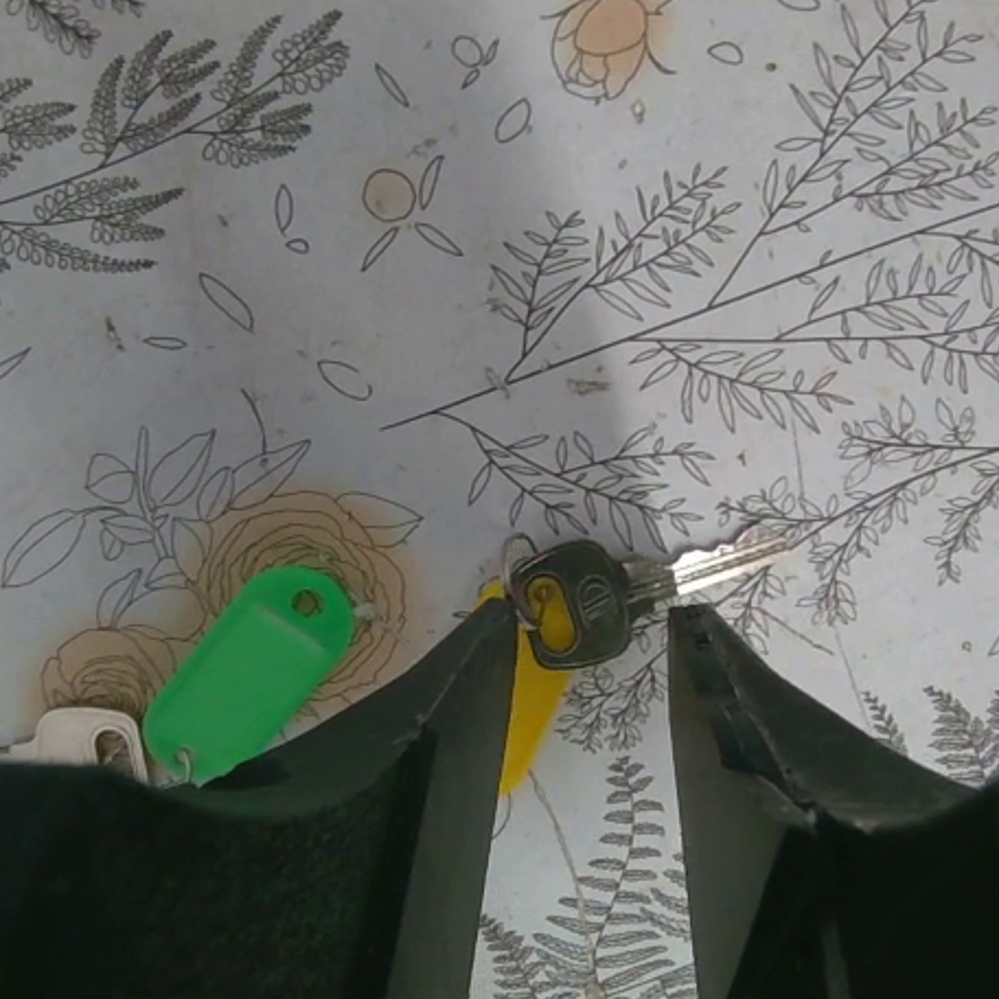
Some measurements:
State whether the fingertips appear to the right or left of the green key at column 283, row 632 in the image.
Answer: Right.
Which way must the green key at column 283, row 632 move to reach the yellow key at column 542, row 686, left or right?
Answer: Right.
